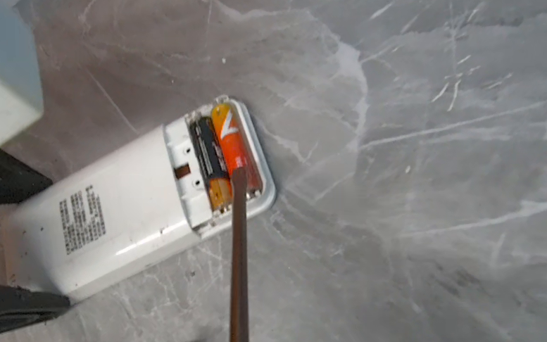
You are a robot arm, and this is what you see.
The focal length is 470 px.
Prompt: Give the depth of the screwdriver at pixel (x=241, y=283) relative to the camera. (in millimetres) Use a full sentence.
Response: Seen from the camera, the screwdriver at pixel (x=241, y=283) lies at a depth of 132mm.

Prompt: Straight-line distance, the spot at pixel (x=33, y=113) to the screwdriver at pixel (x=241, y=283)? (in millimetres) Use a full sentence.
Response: The real-world distance between the spot at pixel (x=33, y=113) and the screwdriver at pixel (x=241, y=283) is approximately 69mm.

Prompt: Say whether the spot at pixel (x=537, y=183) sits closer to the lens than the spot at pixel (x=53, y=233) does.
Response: yes

